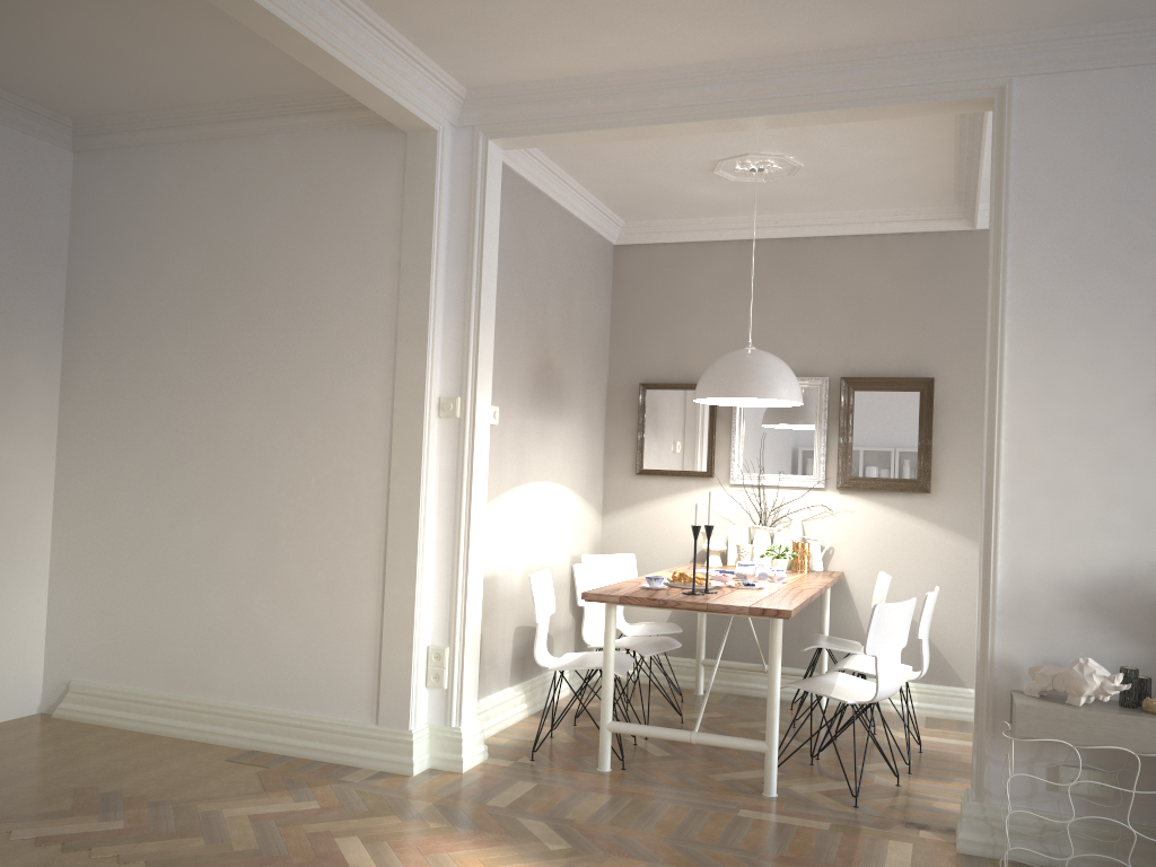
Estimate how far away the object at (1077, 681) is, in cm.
315.0
